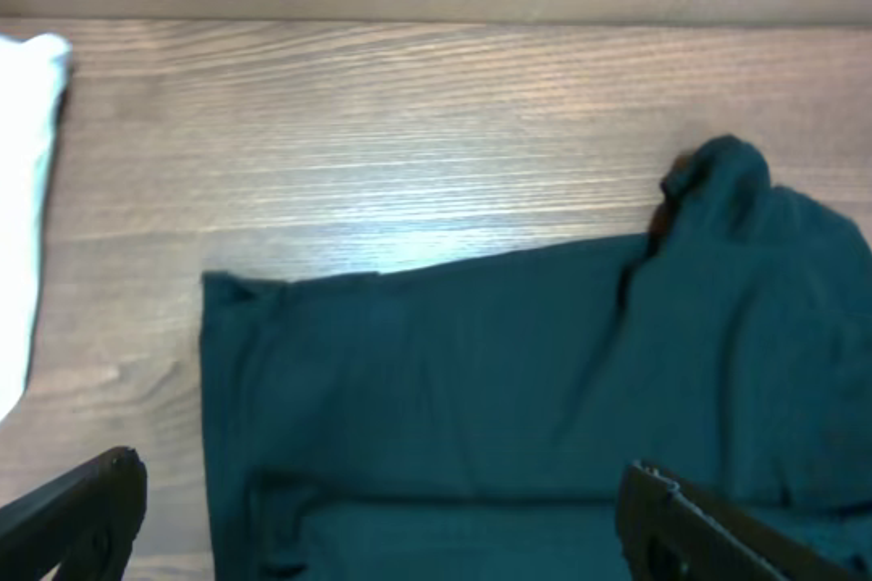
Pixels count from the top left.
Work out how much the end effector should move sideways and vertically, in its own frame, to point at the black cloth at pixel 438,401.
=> 1.5in right and 6.3in down
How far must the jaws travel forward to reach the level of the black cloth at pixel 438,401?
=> 9.0in
